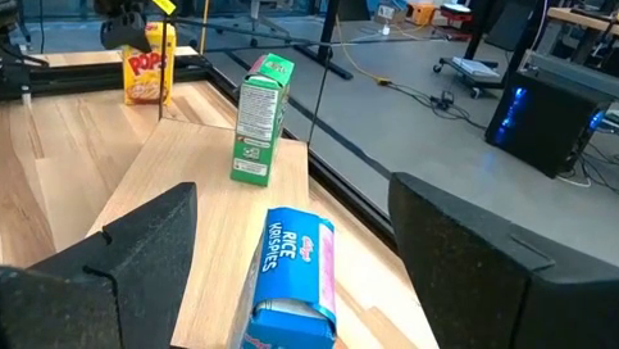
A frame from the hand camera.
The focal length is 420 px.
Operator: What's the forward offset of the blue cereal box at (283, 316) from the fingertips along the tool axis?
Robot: 35mm
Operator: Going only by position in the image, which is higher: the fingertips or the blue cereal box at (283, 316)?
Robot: the fingertips
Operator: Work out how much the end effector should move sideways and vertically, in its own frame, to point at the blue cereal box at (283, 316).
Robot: 1mm right and 80mm down
